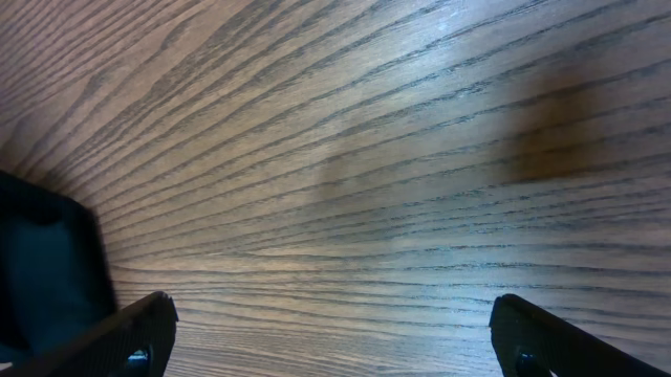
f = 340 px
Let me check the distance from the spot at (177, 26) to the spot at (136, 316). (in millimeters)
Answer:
That's roughly 137 millimeters.
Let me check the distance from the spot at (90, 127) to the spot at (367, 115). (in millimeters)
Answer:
That's roughly 182 millimeters.
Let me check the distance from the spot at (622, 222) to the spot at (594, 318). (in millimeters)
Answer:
That's roughly 40 millimeters.
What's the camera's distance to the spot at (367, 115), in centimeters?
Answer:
Depth: 13.7 centimeters.
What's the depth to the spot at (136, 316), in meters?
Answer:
The depth is 0.077 meters.
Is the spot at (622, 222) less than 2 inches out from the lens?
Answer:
no
